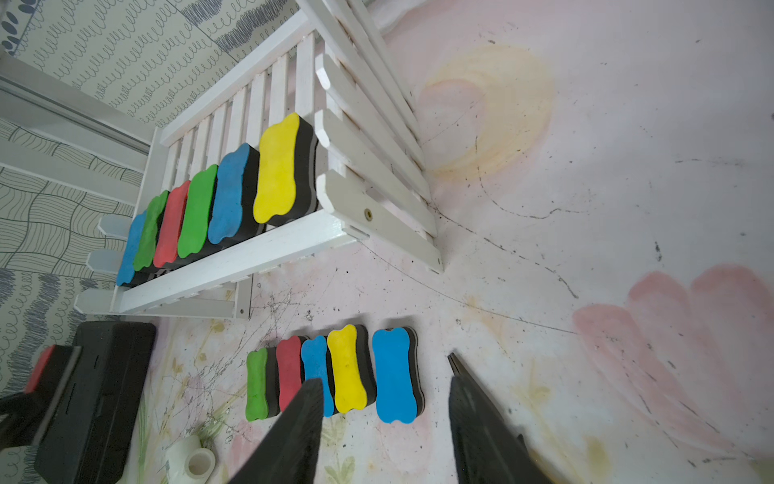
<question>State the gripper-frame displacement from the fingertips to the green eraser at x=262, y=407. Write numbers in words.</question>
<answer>Left by fourteen centimetres / down by twenty-one centimetres / forward by thirteen centimetres</answer>
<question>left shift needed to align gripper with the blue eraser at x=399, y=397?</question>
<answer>No</answer>
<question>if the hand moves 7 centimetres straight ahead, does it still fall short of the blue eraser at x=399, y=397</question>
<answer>Yes</answer>
